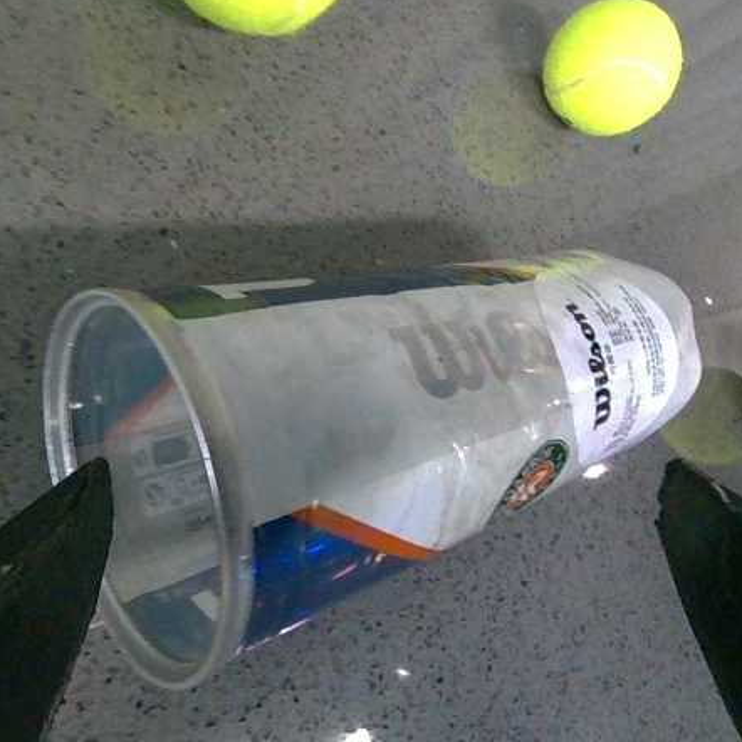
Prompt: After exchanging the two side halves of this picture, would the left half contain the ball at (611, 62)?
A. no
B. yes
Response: B

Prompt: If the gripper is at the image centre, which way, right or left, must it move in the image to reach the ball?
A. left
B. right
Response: B

